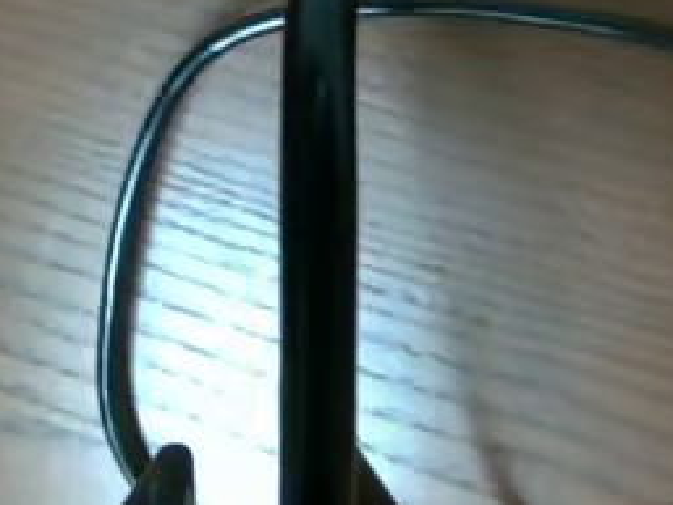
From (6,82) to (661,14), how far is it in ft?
0.413

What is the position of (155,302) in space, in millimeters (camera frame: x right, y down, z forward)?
(-39, 11, 181)

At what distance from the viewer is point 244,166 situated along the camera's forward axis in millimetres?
170

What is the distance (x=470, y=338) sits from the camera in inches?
7.01

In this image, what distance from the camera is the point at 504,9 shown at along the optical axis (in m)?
0.156

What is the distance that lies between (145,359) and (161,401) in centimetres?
1.0

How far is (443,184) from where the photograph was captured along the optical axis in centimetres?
16.9

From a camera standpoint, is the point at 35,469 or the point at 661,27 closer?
the point at 661,27

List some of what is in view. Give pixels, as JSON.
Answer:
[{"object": "black cable", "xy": [310, 155]}]

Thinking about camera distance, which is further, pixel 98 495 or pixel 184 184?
pixel 98 495

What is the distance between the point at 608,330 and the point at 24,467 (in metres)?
0.134

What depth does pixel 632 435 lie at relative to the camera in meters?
0.182

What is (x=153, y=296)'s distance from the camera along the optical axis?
18.1 cm

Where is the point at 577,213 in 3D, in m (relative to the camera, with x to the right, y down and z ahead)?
(0.045, -0.008, 0.168)

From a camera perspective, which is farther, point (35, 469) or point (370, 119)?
point (35, 469)

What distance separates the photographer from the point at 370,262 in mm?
174

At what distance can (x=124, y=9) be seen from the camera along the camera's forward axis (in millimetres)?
162

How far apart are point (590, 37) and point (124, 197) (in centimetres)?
9.4
